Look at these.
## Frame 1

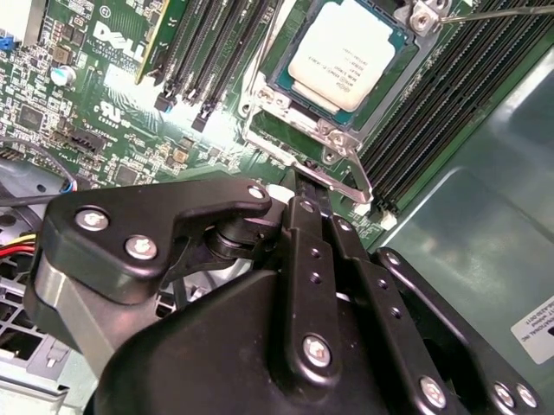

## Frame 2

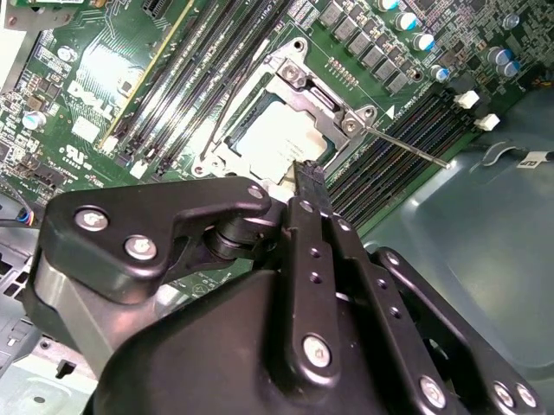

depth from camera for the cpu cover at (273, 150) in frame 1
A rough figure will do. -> It's roughly 200 mm from the lens.
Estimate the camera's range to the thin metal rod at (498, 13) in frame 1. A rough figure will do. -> Approximately 135 mm.
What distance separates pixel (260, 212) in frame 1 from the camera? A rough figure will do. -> Looks like 115 mm.
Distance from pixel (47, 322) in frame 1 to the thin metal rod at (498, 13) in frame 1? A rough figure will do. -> About 185 mm.
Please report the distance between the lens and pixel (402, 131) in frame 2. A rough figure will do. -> 206 mm.
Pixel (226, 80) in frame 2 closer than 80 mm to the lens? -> No.
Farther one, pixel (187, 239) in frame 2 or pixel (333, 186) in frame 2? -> It would be pixel (333, 186) in frame 2.
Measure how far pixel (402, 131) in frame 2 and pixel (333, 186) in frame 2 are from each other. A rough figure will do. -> 53 mm
